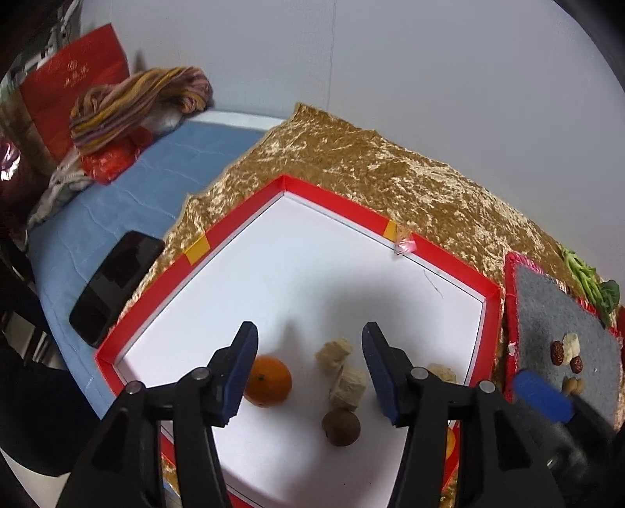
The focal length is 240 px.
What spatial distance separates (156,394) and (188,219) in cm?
21.9

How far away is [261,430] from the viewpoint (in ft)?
0.439

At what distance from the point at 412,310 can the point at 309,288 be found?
92 mm

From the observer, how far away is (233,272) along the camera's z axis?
207 millimetres

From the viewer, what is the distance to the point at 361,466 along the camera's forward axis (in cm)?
11.9

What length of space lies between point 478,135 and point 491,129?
0.98 inches

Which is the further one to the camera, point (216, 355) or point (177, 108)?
point (177, 108)

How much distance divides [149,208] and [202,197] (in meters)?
0.083

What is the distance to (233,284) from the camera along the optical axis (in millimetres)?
201

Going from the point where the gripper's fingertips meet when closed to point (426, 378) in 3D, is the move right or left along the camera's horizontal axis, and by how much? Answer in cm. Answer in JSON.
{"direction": "right", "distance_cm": 4.1}

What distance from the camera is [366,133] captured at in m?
0.341

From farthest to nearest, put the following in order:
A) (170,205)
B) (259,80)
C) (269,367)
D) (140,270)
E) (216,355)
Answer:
(259,80) > (170,205) > (140,270) > (269,367) > (216,355)

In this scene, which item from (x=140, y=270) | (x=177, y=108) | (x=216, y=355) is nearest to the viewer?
(x=216, y=355)

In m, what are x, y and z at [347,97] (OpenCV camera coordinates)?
(0.061, -0.271, 0.319)

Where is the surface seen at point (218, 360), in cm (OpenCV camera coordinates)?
(-3.5, 3.8, 8.4)

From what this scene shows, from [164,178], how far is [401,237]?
0.335 meters

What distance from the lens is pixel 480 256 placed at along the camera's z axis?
0.227 meters

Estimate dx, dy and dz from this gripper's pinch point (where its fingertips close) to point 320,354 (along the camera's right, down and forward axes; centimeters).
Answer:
(0.8, 2.6, 2.3)

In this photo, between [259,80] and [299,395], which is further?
[259,80]

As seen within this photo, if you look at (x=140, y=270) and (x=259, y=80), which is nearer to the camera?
(x=140, y=270)

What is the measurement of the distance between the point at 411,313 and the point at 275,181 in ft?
0.618

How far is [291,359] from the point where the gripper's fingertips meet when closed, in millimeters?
52

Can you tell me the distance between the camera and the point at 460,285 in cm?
20.8

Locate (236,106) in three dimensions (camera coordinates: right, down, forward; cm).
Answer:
(-15.6, -33.8, 41.7)

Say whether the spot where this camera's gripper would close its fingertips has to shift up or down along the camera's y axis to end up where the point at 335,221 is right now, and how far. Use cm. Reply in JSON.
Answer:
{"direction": "up", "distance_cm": 8.0}

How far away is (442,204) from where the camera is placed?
0.268 meters

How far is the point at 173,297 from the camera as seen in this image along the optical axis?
0.188 metres
